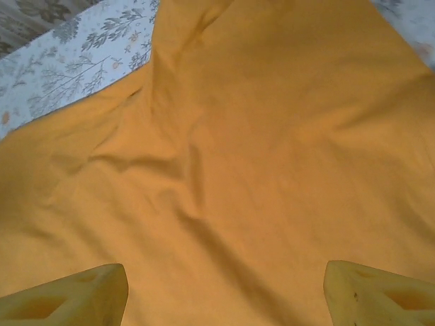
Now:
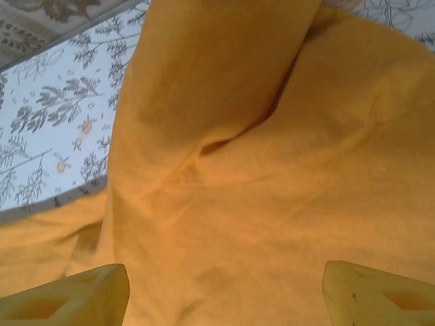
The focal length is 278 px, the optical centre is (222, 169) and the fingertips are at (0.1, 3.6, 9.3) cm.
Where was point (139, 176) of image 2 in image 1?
[169, 41]
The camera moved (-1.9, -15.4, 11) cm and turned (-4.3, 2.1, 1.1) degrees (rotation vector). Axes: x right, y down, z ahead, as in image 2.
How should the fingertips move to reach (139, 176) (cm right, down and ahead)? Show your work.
Same point in image 1: (169, 41)
Lens distortion: small
Without the rotation = (169, 41) rotated by (4.3, -2.1, -1.1) degrees = (153, 15)
Disparity in y = 15 - 176 = -161 px
Pixels from centre = 15 - 169 = -154 px
Depth = (focal length * move down - pixels from centre * move ahead) / disparity = (278 * (-15.4) - (-154) * 11) / (-161) = (-4281.2 - (-1694)) / (-161) = -2587.2 / (-161) = 16.1 cm
Right of the camera = (x - centre x) * depth / focal length = (139 - 222) * 16.1 / 278 = -4.8 cm
Down from the camera = (y - centre y) * depth / focal length = (176 - 169) * 16.1 / 278 = 0.4 cm
Offset = (right, down, depth) - fingertips = (-4.8, 0.4, 16.1) - (0.1, 3.6, 9.3) = (-4.9, -3.2, 6.8) cm
If I closed now, would that point be between the fingertips? no
